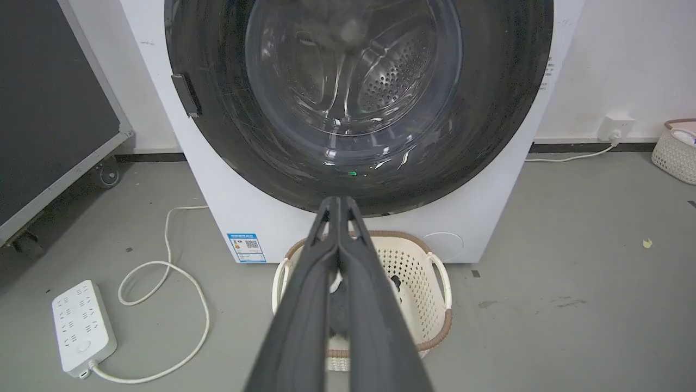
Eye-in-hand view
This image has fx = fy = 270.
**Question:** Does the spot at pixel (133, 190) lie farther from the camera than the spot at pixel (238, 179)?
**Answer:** Yes

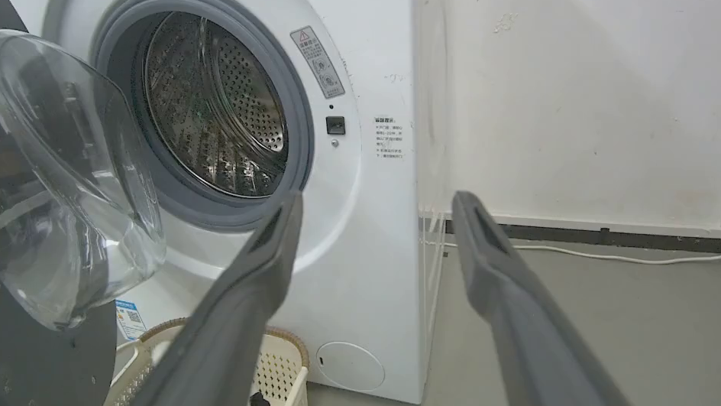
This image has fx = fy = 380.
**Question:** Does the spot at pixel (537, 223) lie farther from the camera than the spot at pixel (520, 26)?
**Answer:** Yes

